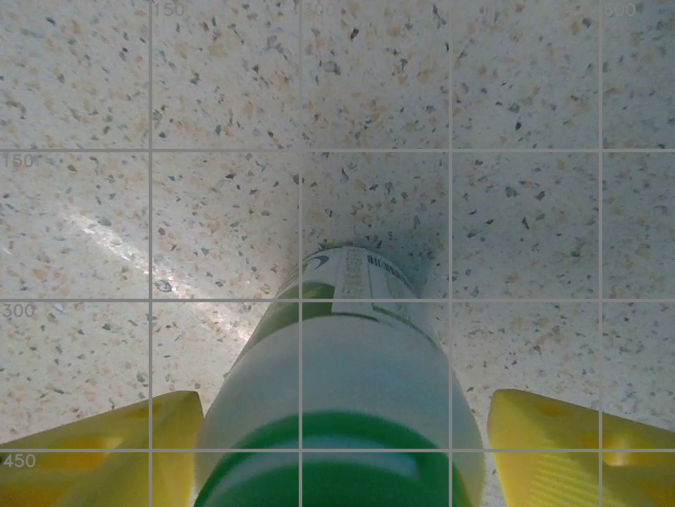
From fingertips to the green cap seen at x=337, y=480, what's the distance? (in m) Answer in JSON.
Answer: {"estimate_m": 0.048}
